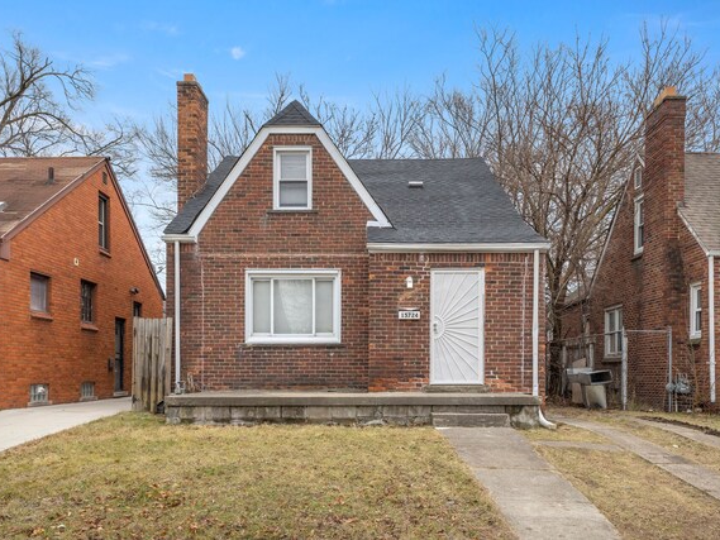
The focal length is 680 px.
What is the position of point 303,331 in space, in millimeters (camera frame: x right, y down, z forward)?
(-1044, 1138, 12451)

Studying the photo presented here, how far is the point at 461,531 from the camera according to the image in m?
5.58

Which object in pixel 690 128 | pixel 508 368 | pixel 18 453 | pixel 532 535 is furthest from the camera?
pixel 690 128

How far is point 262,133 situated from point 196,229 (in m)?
2.14

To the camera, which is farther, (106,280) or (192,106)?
(106,280)

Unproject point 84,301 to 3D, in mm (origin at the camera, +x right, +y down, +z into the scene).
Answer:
(-7307, 838, 18044)

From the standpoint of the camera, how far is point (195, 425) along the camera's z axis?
1070 centimetres

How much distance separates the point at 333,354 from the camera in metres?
12.3

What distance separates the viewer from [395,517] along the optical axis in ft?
19.2

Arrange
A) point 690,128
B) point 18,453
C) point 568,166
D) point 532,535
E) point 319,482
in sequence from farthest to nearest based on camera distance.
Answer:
1. point 690,128
2. point 568,166
3. point 18,453
4. point 319,482
5. point 532,535

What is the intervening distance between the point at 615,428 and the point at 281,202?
23.4 feet

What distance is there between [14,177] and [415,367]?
1152 centimetres

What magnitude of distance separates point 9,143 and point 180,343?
22665 mm

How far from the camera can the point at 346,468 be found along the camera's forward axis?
7518mm

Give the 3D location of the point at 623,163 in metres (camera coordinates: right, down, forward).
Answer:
(7.18, -2.90, 18.40)

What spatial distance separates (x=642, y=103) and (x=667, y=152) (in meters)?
3.51

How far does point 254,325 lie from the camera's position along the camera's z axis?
12446 millimetres

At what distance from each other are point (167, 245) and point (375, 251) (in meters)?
4.02

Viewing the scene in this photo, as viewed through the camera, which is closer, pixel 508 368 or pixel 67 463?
pixel 67 463

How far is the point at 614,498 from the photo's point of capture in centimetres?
675

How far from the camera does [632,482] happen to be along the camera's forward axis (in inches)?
294

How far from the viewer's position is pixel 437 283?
1184 cm

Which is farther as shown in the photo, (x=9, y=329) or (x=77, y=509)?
(x=9, y=329)
